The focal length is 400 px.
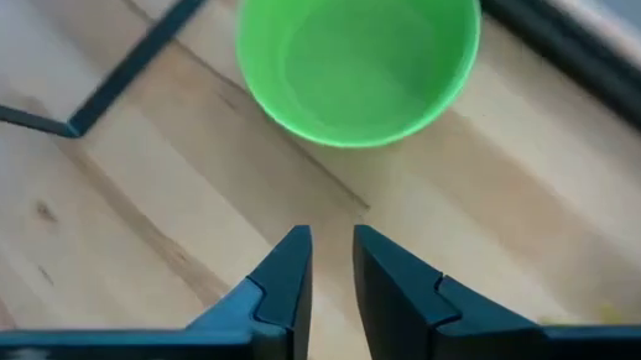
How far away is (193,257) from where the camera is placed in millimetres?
245

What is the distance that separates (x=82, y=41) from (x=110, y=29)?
22 millimetres

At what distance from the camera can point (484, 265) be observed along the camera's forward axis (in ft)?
0.738

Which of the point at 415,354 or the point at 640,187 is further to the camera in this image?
the point at 640,187

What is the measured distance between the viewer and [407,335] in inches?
2.84

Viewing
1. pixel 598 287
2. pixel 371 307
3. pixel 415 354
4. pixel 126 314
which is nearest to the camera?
pixel 415 354

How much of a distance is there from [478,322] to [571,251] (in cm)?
19.4

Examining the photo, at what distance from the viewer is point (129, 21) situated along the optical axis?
0.262 metres

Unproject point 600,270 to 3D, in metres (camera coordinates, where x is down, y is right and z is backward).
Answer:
(0.048, 0.148, -0.217)

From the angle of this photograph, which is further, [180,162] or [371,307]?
[180,162]

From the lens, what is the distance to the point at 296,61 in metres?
0.243

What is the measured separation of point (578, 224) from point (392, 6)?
0.158 meters

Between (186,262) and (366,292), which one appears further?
(186,262)

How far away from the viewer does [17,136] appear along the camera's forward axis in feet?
0.872

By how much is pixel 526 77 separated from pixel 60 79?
29.6 centimetres

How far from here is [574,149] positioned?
8.79 inches

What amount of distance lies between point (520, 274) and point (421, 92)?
113 millimetres

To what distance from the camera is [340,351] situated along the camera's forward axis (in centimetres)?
23.1

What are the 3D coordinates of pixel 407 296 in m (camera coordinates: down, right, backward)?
(0.020, 0.015, -0.071)

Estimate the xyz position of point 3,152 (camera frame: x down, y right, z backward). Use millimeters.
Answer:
(-19, -220, -266)

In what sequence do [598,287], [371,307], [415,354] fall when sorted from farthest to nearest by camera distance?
1. [598,287]
2. [371,307]
3. [415,354]

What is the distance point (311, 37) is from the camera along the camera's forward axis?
24.3 centimetres

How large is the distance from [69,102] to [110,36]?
0.052 m
